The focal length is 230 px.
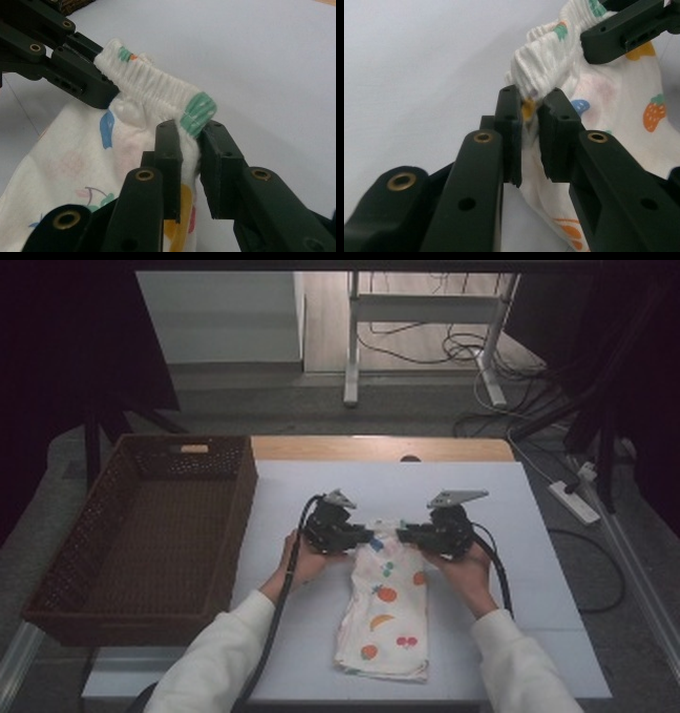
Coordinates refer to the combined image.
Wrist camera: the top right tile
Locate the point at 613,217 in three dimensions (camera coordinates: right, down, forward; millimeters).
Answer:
(23, 21, 52)

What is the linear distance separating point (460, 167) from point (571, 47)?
7.9cm

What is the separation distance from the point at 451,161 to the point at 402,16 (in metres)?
0.13

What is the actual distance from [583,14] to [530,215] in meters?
0.11

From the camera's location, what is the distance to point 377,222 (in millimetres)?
46

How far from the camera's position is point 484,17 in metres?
0.20

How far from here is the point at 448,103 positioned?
158 mm

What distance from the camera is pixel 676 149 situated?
17.6 cm

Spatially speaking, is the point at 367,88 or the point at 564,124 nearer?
the point at 564,124

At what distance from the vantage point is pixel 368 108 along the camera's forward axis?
0.472 ft

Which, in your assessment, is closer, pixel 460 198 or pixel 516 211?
pixel 460 198

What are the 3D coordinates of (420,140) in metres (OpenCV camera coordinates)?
(-0.058, 0.009, 0.142)

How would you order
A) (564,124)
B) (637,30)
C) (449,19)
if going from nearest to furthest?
(564,124), (637,30), (449,19)

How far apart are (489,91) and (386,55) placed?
80mm

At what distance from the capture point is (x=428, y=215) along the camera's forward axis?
0.198 ft

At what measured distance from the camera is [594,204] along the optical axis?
0.228 feet

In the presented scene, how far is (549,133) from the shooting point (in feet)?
0.28
